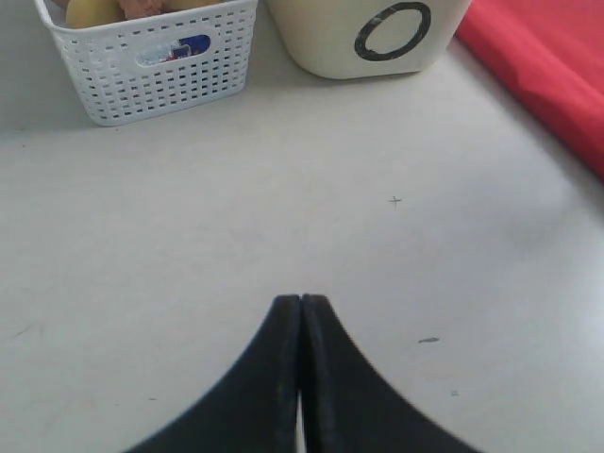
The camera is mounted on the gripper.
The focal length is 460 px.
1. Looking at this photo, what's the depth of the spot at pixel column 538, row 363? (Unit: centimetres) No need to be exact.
~29 centimetres.
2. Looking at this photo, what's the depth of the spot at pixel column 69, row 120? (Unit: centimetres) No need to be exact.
~35 centimetres.
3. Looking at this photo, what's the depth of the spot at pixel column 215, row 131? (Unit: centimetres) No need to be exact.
~36 centimetres.
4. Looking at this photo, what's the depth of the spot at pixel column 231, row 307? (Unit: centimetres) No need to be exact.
~28 centimetres.
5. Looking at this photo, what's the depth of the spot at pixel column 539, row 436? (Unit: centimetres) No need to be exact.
~26 centimetres.
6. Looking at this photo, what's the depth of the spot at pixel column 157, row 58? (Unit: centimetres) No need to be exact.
~32 centimetres.
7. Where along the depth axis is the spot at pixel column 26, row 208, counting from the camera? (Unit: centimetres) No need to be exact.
~30 centimetres.
